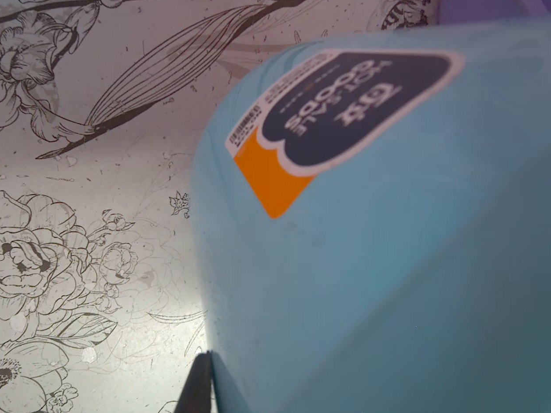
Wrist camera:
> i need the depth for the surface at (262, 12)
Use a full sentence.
From the viewpoint of this photo, the surface at (262, 12) is 10.1 in away.
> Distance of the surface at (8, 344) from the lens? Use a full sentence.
The scene depth at the surface at (8, 344) is 7.6 in.
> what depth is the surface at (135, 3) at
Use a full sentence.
The estimated depth of the surface at (135, 3) from the camera is 8.5 in.
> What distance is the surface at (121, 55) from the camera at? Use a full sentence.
Seen from the camera, the surface at (121, 55) lies at a depth of 8.4 in.
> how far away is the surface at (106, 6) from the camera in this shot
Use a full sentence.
From the viewpoint of this photo, the surface at (106, 6) is 8.2 in away.
